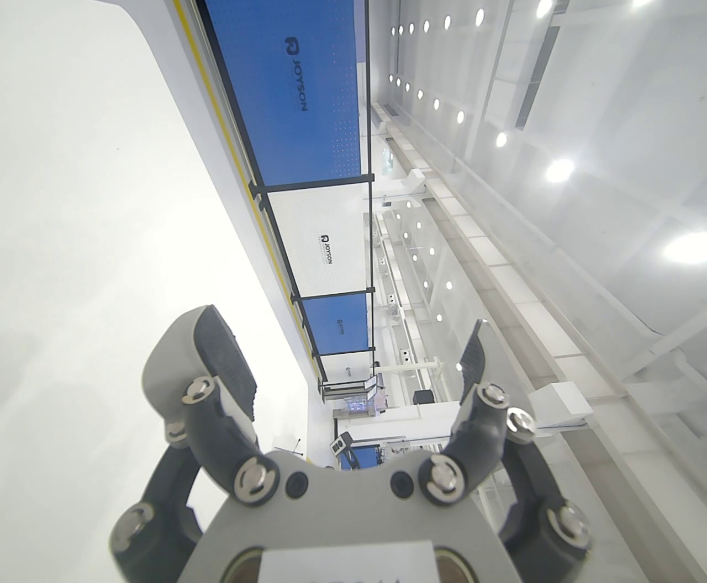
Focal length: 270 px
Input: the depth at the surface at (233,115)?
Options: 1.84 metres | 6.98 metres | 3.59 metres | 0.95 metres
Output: 1.84 metres
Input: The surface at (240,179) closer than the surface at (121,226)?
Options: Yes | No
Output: No
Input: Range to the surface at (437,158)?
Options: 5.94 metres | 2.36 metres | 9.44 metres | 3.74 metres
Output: 5.94 metres
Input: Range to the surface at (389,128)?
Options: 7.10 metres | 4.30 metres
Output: 7.10 metres
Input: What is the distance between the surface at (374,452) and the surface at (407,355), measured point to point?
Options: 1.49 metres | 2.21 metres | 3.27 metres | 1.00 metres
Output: 2.21 metres
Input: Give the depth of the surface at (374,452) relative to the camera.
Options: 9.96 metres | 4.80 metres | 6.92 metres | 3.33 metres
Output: 4.80 metres
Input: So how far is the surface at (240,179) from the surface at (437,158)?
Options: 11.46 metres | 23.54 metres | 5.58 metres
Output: 5.58 metres
